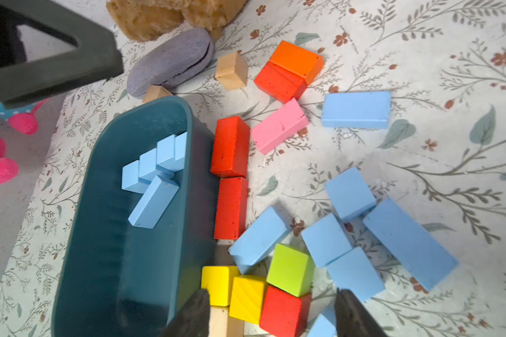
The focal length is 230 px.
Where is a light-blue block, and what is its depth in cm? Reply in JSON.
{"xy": [405, 238], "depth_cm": 17.2}
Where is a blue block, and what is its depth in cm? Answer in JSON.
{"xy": [357, 110], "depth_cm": 21.7}
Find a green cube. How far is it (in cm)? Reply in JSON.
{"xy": [292, 264], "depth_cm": 18.7}
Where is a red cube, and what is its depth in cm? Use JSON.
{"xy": [285, 310], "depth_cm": 17.8}
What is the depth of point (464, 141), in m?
0.187
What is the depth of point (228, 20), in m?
0.336
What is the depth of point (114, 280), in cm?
28.4
